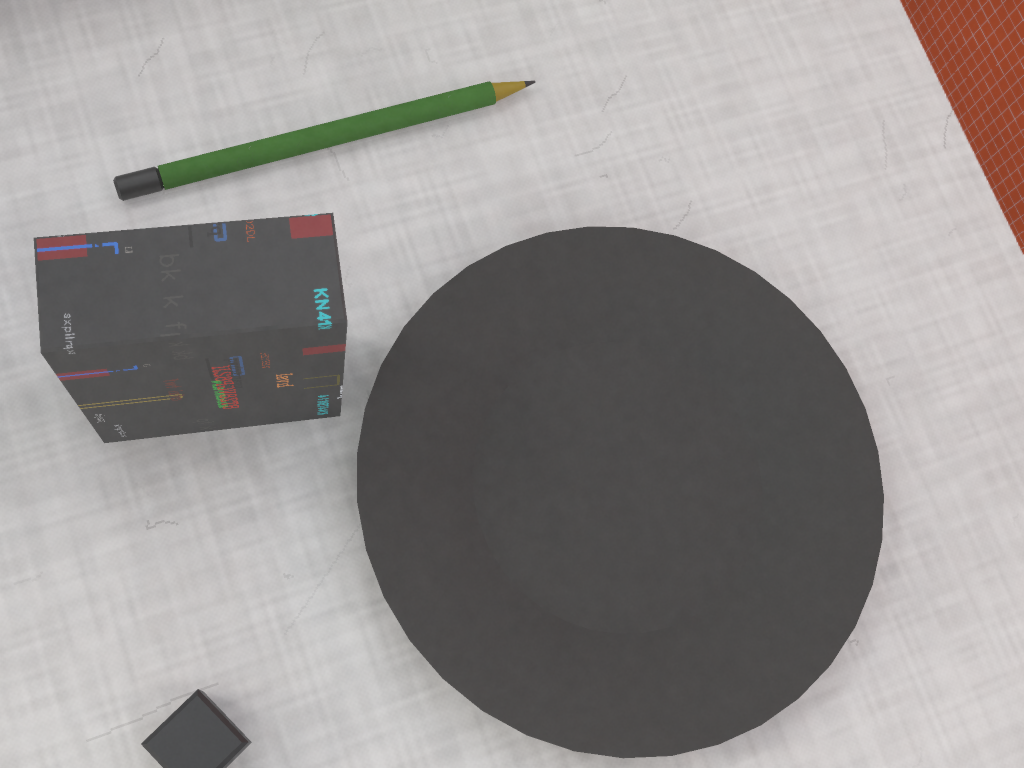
Q: depth check: the box at (x=195, y=324) vs the plate at (x=620, y=492), which is farther
A: The plate
Q: Which one is more in the foreground, the cube at (x=196, y=736) or the pen at (x=312, y=138)?
A: The cube
Q: dist the plate at (x=620, y=492) to the box at (x=195, y=324)? (in cm)
A: 15.6 cm
Q: Estimate the camera's range to pixel (x=162, y=215). (in cm)
A: 39.9 cm
Q: What's the distance from my viewpoint to pixel (x=11, y=505)? (in cm)
A: 36.6 cm
Q: Report the depth value at pixel (x=618, y=351). (in cm)
A: 40.6 cm
Q: what is distance between the cube at (x=196, y=736) and pixel (x=162, y=215)
(in cm)
A: 16.7 cm
